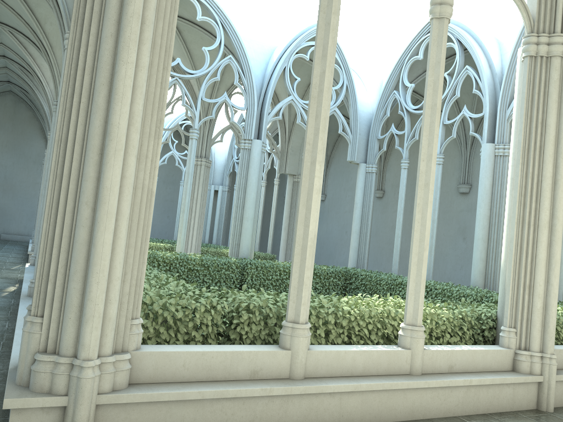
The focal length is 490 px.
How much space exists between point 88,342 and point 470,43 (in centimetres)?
1136

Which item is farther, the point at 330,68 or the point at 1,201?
the point at 1,201

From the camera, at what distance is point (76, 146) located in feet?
10.6

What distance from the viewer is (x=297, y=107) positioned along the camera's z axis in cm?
1369

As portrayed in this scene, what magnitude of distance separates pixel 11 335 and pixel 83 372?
3469 mm

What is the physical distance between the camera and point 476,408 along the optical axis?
473cm

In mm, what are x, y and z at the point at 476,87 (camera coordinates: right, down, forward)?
(4623, -2933, 11532)

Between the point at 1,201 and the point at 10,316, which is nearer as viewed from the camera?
the point at 10,316

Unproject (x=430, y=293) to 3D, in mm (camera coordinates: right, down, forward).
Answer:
(3173, 1754, 10402)

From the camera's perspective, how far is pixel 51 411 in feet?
9.99

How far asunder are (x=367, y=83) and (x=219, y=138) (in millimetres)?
13000

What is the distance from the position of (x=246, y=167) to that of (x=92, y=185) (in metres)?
9.83

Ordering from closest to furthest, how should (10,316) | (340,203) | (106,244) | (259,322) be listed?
(106,244)
(259,322)
(10,316)
(340,203)

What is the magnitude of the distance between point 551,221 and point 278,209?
24.3 meters

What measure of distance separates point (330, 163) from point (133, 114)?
21.8 metres

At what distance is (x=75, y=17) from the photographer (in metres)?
3.33

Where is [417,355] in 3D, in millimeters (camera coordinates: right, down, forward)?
(1272, 1350, 4559)

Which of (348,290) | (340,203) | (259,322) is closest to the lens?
(259,322)

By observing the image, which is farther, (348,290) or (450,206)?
(450,206)

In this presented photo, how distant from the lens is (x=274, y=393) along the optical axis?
12.1 ft

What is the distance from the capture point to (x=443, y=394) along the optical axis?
14.9ft

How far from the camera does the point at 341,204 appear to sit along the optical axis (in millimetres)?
23414

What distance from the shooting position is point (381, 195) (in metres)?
20.7
